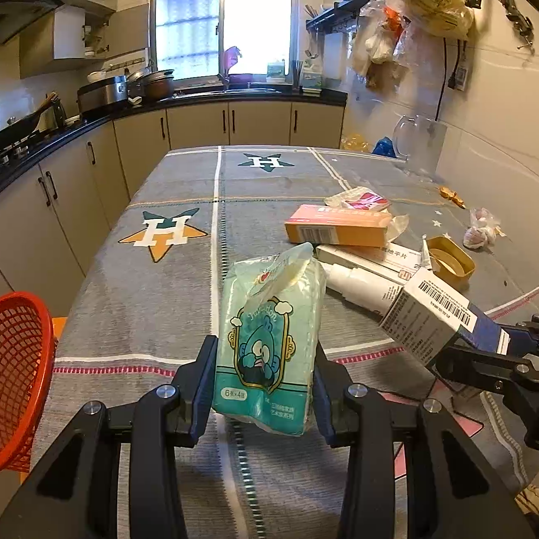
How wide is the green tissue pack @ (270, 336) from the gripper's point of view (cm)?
Roughly 4.2 cm.
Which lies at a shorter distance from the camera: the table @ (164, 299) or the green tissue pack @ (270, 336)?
The green tissue pack.
